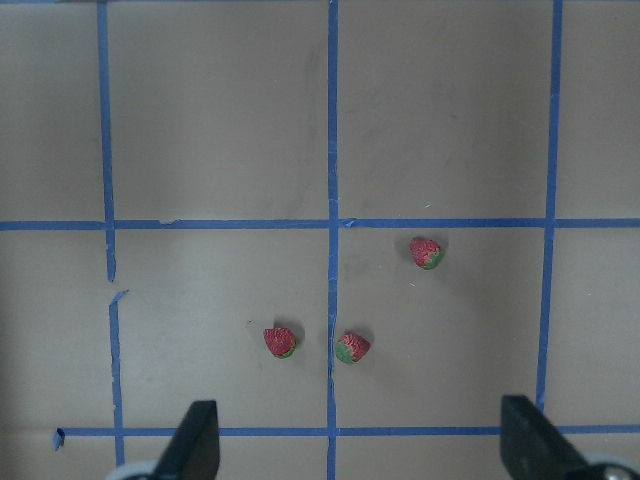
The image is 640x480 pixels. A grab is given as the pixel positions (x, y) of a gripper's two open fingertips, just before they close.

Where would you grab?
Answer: [[254, 334], [304, 346]]

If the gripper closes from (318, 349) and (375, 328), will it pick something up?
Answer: No

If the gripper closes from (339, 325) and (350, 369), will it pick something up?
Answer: Yes

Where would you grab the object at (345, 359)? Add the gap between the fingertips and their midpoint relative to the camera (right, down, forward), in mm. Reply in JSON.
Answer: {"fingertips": [[350, 367], [351, 325]], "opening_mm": 48, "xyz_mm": [33, 116, 513]}

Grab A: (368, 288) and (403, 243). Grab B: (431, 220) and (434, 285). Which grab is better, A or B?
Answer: B

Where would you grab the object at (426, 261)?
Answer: [[412, 273], [439, 233]]

